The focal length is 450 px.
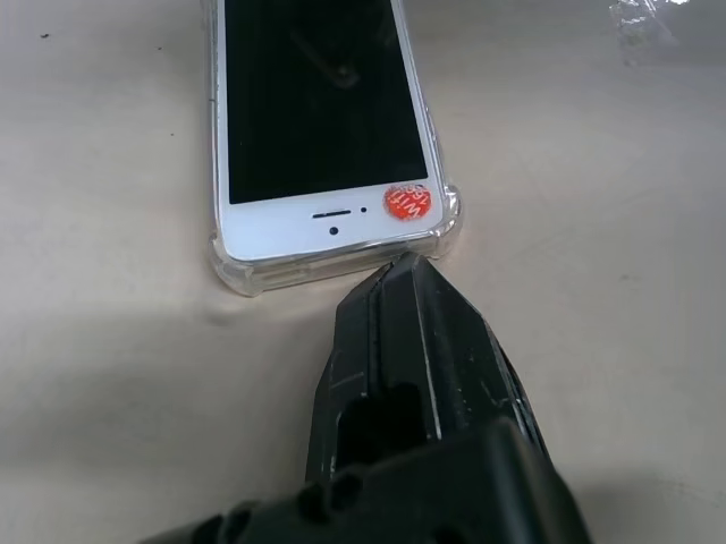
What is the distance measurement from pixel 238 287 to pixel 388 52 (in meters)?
0.076

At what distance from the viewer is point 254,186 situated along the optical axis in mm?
107

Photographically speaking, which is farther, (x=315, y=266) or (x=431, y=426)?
(x=315, y=266)

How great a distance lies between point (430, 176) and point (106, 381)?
9.0cm

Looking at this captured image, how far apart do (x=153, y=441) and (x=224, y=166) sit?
0.065 m

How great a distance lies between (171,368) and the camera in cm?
10.2

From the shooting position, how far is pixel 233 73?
11.7cm

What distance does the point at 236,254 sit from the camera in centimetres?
9.9

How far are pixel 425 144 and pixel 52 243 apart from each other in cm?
9.9

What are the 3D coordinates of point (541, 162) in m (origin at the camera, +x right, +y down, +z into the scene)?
(0.049, -0.031, 0.123)

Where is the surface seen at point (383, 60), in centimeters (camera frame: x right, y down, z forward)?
(0.6, -5.8, 12.2)

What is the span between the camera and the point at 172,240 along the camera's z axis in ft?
0.379

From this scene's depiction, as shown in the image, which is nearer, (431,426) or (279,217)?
(431,426)

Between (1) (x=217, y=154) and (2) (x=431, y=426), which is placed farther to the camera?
(1) (x=217, y=154)

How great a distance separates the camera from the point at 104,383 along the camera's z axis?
0.100 metres

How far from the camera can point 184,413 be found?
9.8 centimetres

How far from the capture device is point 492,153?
0.125m
